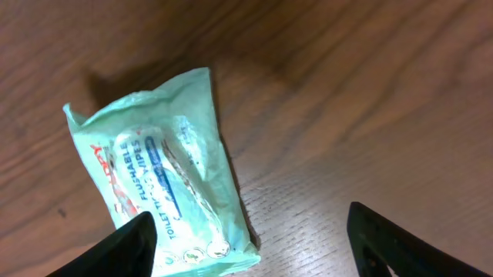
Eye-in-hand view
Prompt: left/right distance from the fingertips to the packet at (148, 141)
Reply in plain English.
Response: My estimate is 0.046 metres to the left.

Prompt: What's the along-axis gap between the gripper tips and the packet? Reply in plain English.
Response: Approx. 0.036 metres.

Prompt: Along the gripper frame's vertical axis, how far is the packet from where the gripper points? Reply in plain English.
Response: The packet is 0.020 metres up.

